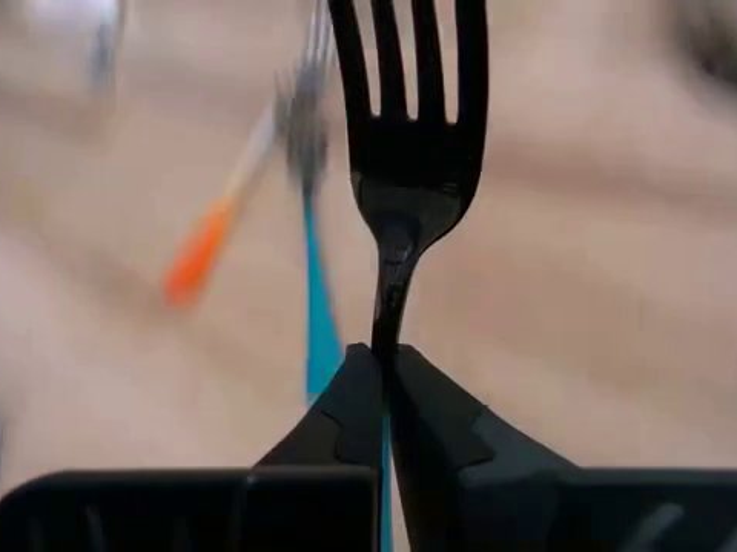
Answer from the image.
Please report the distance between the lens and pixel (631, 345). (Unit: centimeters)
18.1 centimeters
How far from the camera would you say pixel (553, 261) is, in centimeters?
20.4 centimeters
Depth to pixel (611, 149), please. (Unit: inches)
8.7 inches
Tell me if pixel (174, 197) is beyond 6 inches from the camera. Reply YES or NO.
YES
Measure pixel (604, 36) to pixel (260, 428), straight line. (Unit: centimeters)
24.9 centimeters
